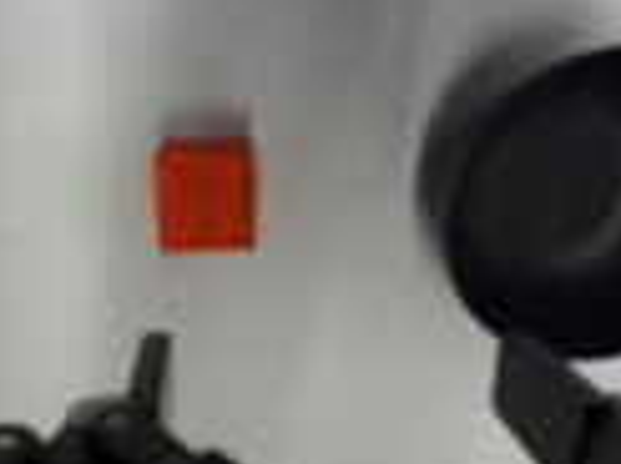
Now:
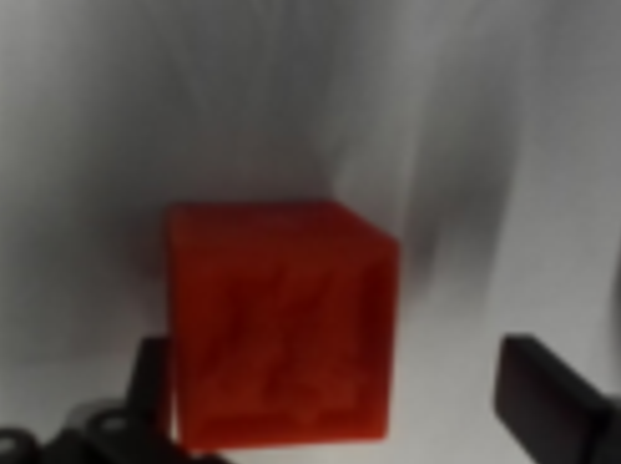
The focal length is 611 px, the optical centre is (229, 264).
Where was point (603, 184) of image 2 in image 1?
[402, 131]
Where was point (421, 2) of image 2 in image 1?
[295, 38]
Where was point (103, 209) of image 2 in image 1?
[138, 142]
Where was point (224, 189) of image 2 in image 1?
[198, 132]
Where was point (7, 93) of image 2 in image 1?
[94, 86]
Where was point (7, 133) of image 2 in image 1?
[93, 105]
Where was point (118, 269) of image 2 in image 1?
[146, 172]
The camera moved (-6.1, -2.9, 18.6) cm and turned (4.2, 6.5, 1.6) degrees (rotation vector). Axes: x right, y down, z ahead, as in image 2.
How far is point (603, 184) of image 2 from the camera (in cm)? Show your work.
In image 1: (402, 131)
Lens distortion: small
With the camera's turn undone = (402, 131) rotated by (-4.2, -6.5, -1.6) degrees = (324, 176)
Shift in x = 324 - 603 = -279 px
Pixels from centre = 324 - 229 = 95 px
Depth = (focal length * move right - pixels from centre * move ahead) / shift = (611 * (-6.1) - 95 * 18.6) / (-279) = (-3727.1 - 1767) / (-279) = -5494.1 / (-279) = 19.7 cm
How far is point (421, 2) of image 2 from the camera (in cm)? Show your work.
In image 1: (295, 38)
Lens distortion: small
With the camera's turn undone = (295, 38) rotated by (-4.2, -6.5, -1.6) degrees = (219, 88)
Shift in x = 219 - 421 = -202 px
Pixels from centre = 219 - 229 = -10 px
Depth = (focal length * move right - pixels from centre * move ahead) / shift = (611 * (-6.1) - (-10) * 18.6) / (-202) = (-3727.1 - (-186)) / (-202) = -3541.1 / (-202) = 17.5 cm
